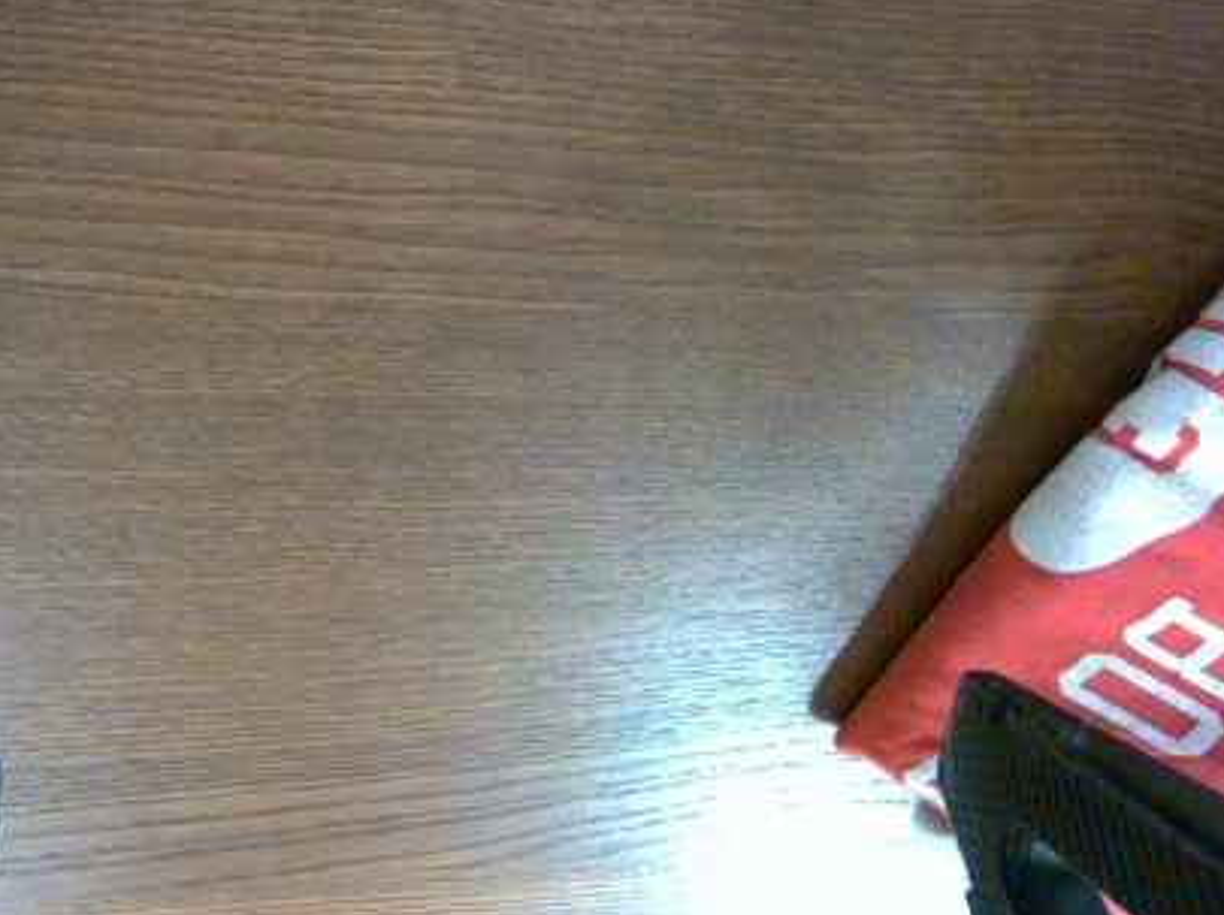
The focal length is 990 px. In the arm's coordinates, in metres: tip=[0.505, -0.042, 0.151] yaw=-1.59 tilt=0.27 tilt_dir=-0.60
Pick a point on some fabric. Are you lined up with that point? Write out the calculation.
Fabric: at (1204, 590)
Spot straight below the gripper: (375, 373)
Gap right in the image ≈ 0.218 m
Gap up in the image ≈ -0.055 m
Image right, in the arm's axes = (cos(yaw), sin(yaw)) = (cos(-1.59), sin(-1.59)) = (-0.019, -1.000)
Image up, in the arm's axes = (-sin(yaw), cos(yaw)) = (1.000, -0.019)
Move = gap right · image right + gap up · image up = 0.218 · (-0.019, -1.000) + (-0.055) · (1.000, -0.019) = (-0.059, -0.217) m
Target = tip + move = (0.505, -0.042) + (-0.059, -0.217) = (0.446, -0.259) m
Distance to move = √((-0.059)² + (-0.217)²) = 0.225 m
Lined up (within 0.02 m)? 0.225 ≥ 0.02, so no
